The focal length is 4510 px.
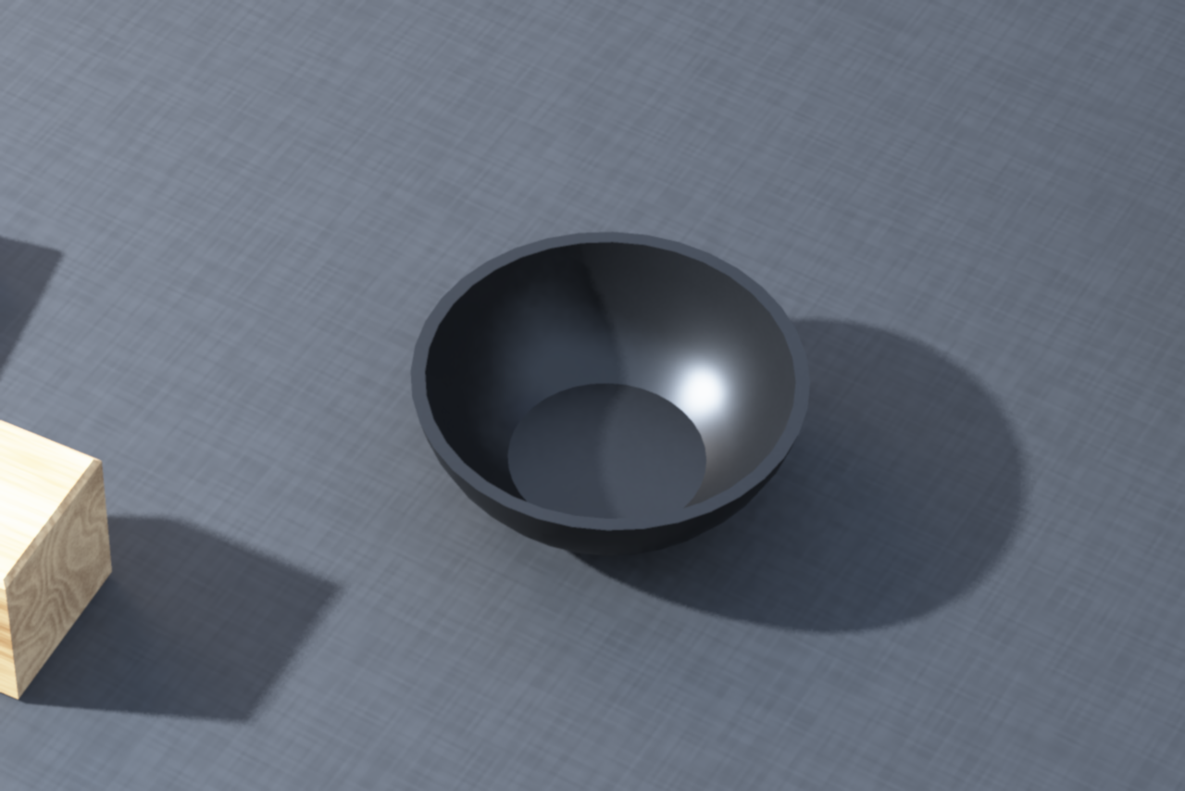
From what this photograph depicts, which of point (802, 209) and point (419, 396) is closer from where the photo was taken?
point (419, 396)

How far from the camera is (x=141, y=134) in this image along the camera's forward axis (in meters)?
1.02

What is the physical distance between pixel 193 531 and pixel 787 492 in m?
0.13

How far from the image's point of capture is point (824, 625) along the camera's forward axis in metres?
0.93

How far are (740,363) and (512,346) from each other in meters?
0.05

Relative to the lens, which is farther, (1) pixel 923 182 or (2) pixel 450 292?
(1) pixel 923 182

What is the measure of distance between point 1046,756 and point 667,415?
11.5 cm

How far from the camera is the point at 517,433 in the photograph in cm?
96.2

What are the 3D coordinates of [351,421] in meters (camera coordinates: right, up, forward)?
(-0.052, -0.006, 0.969)

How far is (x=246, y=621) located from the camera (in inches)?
36.68

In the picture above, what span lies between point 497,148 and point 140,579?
14.7 centimetres

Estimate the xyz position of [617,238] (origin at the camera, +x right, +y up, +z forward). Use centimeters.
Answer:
(0.5, 3.4, 96.5)

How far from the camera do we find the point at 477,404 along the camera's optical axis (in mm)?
959

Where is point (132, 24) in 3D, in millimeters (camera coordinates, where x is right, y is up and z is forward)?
(-107, 86, 1048)

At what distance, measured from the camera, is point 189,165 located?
1018 millimetres

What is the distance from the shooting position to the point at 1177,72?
1.05 m

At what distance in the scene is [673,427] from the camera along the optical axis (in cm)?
96.4

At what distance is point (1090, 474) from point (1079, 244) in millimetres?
68

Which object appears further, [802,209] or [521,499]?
[802,209]

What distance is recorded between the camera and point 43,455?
35.86 inches

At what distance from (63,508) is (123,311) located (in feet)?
0.31
